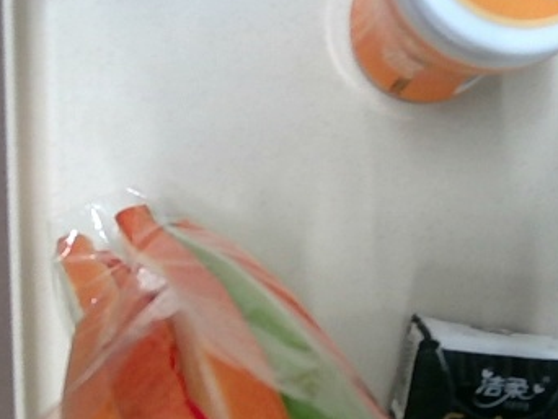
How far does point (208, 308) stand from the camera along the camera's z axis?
0.119 meters

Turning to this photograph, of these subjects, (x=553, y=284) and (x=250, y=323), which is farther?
(x=553, y=284)

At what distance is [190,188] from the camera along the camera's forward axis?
0.219 m

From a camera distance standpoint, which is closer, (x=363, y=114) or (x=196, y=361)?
(x=196, y=361)

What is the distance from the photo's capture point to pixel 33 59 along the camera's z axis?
0.215 m

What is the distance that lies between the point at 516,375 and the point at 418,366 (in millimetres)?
31

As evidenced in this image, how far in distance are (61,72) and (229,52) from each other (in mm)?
57

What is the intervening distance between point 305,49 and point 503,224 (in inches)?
3.59

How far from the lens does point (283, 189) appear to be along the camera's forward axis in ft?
0.722

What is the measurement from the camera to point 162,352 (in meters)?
0.108

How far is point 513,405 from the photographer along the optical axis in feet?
0.644

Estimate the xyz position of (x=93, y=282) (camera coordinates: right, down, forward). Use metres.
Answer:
(-0.043, 0.017, 0.145)

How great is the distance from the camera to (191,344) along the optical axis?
0.108 metres

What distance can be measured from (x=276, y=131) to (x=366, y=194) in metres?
0.038

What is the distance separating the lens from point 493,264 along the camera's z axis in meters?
0.224

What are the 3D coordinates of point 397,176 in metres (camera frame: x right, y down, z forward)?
(0.040, -0.011, 0.222)
